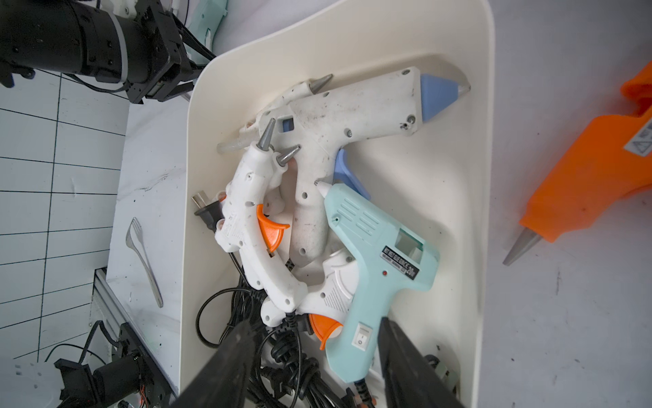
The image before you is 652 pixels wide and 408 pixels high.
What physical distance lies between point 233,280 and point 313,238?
13.6 cm

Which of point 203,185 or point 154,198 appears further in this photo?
point 154,198

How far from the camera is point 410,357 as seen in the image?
73 mm

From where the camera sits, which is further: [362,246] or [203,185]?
[203,185]

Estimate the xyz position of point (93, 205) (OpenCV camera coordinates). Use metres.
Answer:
(-0.559, 0.004, 0.568)

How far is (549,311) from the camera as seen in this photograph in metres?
0.15

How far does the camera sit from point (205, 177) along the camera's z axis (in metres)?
0.25

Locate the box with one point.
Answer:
[486, 177]

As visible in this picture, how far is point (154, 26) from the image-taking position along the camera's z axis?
21.9 centimetres

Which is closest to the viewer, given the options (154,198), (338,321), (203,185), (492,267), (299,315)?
(492,267)

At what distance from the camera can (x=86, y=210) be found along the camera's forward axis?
0.56m

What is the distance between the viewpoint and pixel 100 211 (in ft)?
1.91

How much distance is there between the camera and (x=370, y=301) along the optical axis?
0.553 ft

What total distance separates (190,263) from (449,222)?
251 mm

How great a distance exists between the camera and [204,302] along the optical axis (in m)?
0.25

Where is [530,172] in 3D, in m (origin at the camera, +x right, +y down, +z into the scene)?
(0.145, -0.020, 0.155)

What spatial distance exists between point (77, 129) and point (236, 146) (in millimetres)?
516

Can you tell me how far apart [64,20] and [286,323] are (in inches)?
12.32
